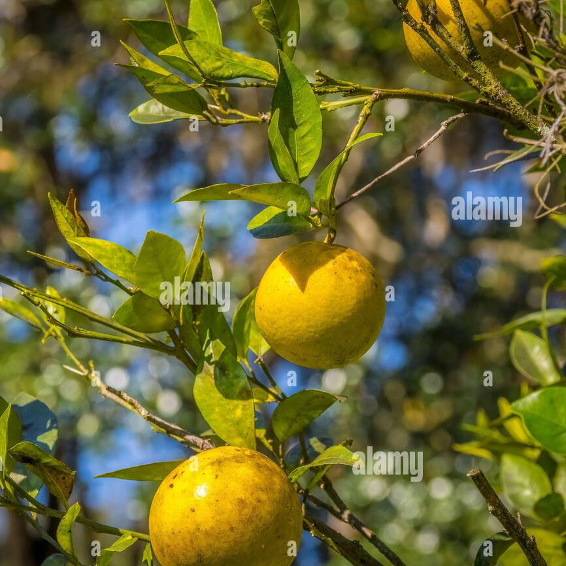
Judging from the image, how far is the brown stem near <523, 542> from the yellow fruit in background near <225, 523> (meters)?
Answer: Roughly 0.149 m in a straight line.
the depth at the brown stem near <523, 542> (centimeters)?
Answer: Estimated at 63.6 cm.
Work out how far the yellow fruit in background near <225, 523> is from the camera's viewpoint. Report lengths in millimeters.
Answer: The camera is 613 mm from the yellow fruit in background near <225, 523>.
